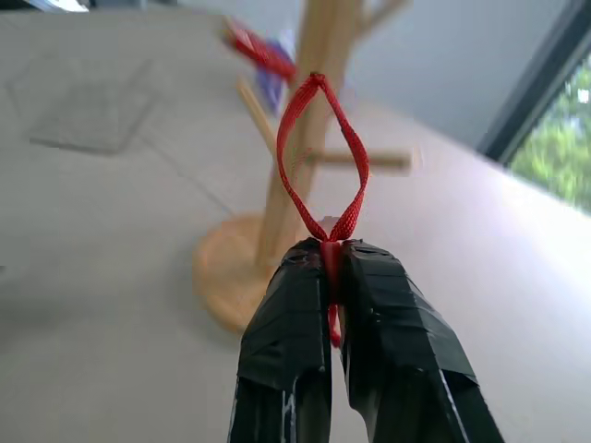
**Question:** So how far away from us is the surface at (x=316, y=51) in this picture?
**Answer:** Estimated at 149 mm.

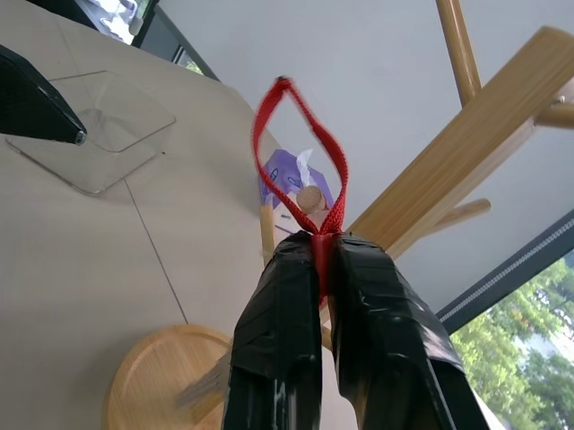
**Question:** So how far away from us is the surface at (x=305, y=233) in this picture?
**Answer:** Estimated at 100 mm.

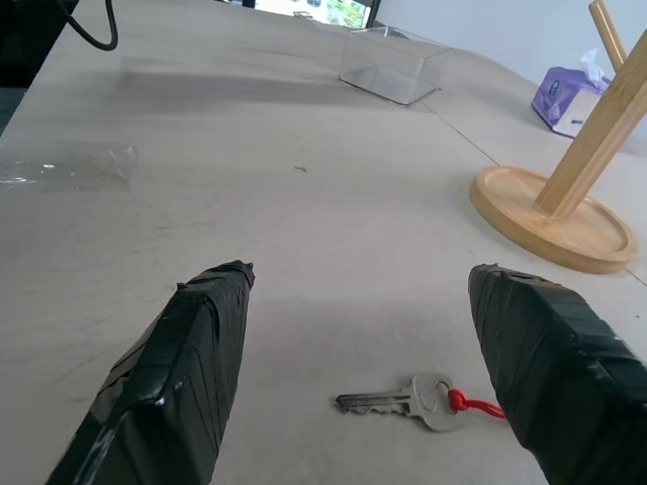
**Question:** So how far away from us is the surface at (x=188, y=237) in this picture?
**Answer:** Estimated at 194 mm.

